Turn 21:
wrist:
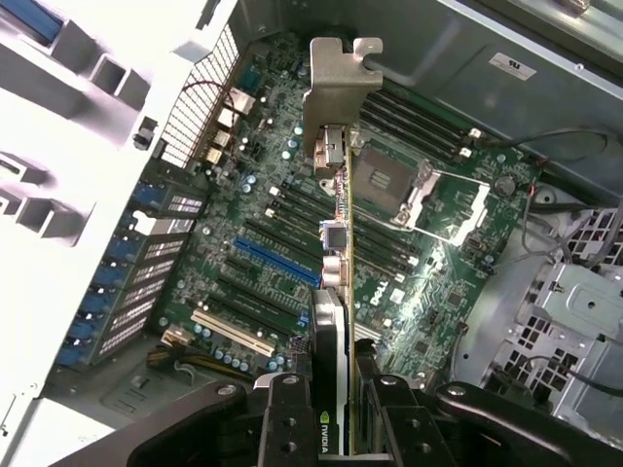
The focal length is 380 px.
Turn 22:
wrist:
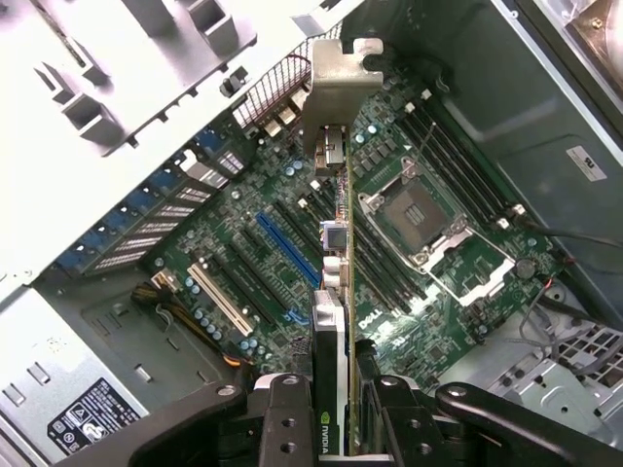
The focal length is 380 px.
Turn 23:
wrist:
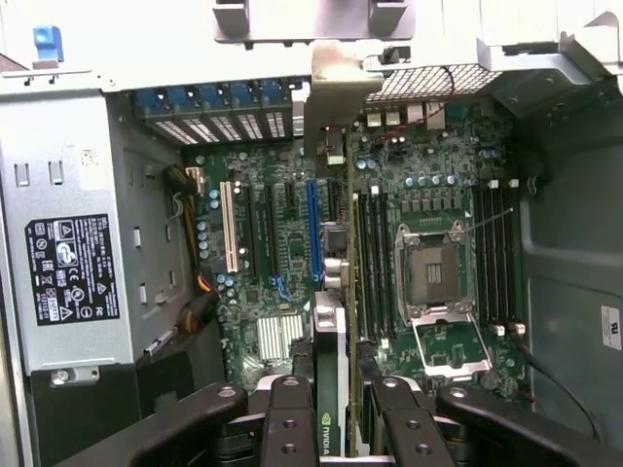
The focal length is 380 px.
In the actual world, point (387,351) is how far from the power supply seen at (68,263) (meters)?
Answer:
I get 0.288 metres.
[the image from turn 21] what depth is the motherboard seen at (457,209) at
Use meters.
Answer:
The motherboard seen at (457,209) sits about 0.380 metres away.
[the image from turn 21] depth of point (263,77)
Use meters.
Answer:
Looks like 0.370 metres.
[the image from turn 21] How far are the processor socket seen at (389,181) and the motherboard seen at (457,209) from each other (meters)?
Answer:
roughly 0.074 metres
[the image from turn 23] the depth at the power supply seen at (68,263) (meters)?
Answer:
Looks like 0.228 metres.
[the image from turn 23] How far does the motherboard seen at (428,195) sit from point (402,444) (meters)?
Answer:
approx 0.325 metres
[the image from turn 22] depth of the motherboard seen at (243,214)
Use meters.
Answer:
0.374 metres or so.
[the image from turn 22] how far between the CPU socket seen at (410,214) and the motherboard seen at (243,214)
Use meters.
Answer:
About 0.163 metres, straight-line.
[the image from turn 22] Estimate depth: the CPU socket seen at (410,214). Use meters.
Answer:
Roughly 0.377 metres from the viewpoint.
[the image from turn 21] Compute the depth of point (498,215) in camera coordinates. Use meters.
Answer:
The camera is 0.382 metres from point (498,215).
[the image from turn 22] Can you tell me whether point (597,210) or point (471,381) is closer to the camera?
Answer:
Pretty sure it's point (597,210).
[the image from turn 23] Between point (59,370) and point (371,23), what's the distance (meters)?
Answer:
Close to 0.390 metres.
